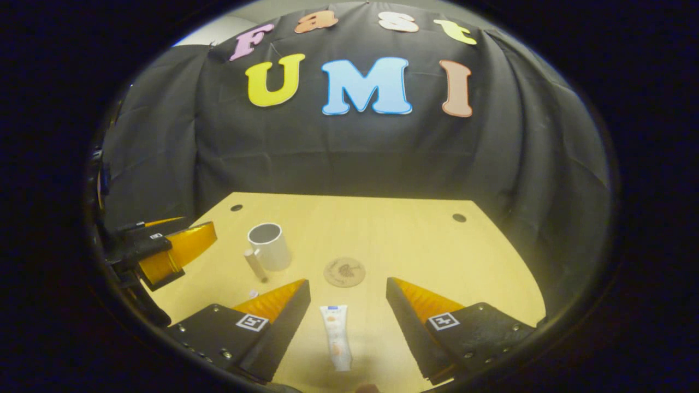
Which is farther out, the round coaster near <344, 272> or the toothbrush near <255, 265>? The round coaster
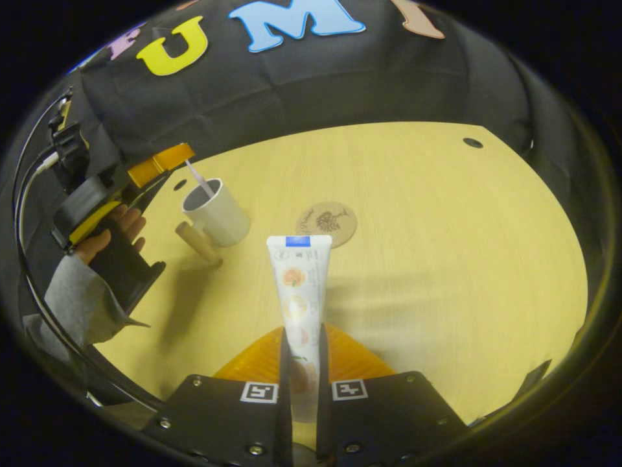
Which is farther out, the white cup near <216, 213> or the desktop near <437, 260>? The white cup
